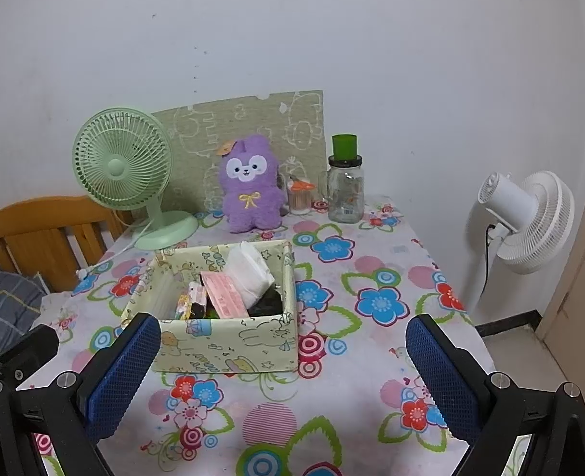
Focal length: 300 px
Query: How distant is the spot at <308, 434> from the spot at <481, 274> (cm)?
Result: 93.9 cm
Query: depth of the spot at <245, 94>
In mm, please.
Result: 638 mm
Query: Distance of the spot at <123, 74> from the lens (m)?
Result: 0.584 m
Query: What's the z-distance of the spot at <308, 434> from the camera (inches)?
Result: 10.2 in
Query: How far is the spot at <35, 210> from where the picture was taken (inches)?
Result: 28.1 in
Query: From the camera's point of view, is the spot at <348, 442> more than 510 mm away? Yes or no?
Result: no
